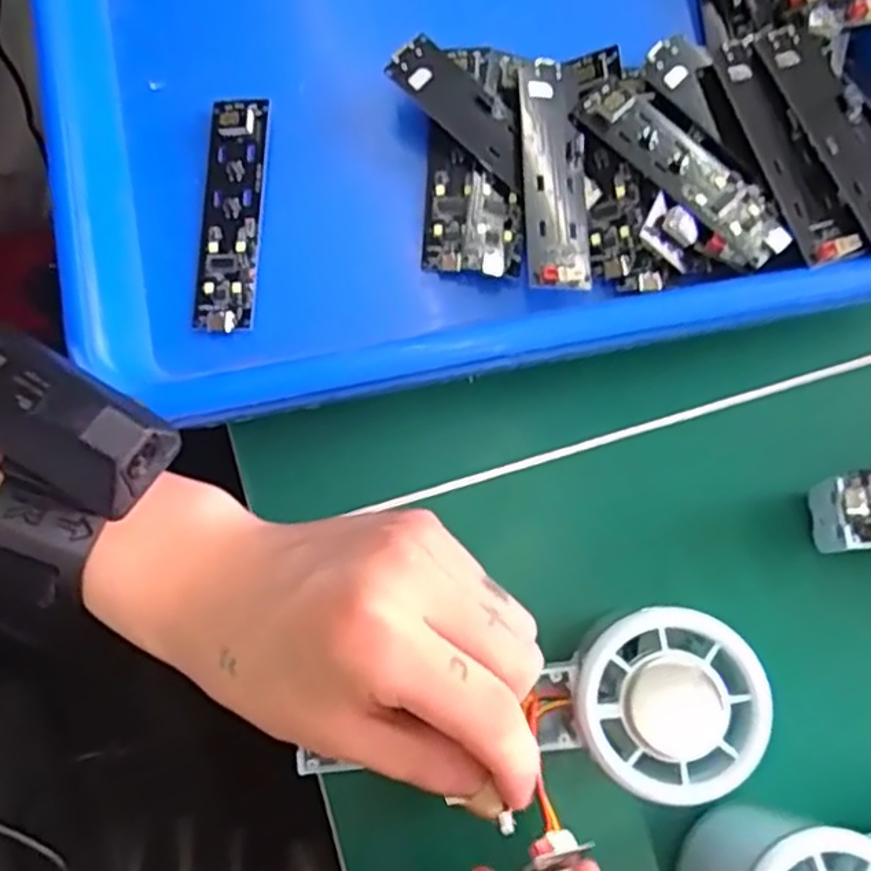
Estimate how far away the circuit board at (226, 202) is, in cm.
30.1
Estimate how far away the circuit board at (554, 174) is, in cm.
29.8
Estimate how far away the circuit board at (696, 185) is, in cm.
29.9
